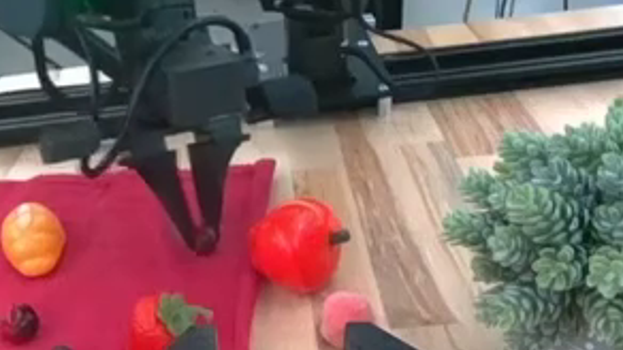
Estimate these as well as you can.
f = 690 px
* **3D distance between the surface at (568, 216) and the surface at (216, 124):** 220 mm.
* **measured depth of the surface at (137, 3):** 419 mm.
* **farther of the surface at (353, 52) and the surface at (216, 124):** The surface at (353, 52).
* **sensor-to-surface at (504, 35) distance:** 766 mm.
* **the surface at (169, 28) to the surface at (137, 3) straight line:** 24 mm.
* **depth reading for the surface at (453, 263):** 468 mm.
* **Euclidean the surface at (504, 35)–the surface at (353, 52):** 192 mm.
